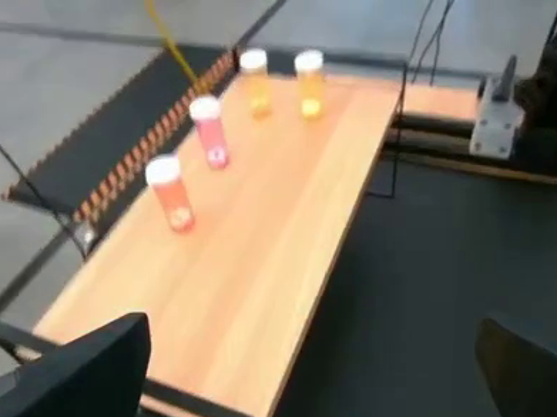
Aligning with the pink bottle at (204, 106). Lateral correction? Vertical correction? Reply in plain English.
Roughly 72 millimeters left and 45 millimeters up.
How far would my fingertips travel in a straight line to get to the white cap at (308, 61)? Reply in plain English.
393 millimeters away.
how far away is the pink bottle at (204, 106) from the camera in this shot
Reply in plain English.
Approximately 408 millimeters.
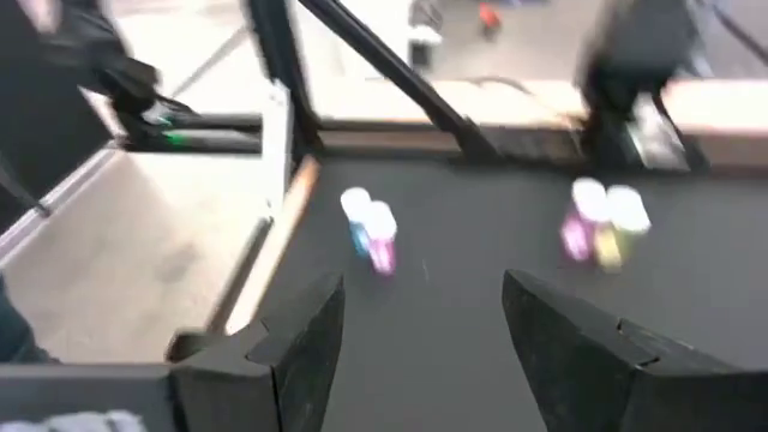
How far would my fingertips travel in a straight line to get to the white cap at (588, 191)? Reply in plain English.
286 millimeters away.
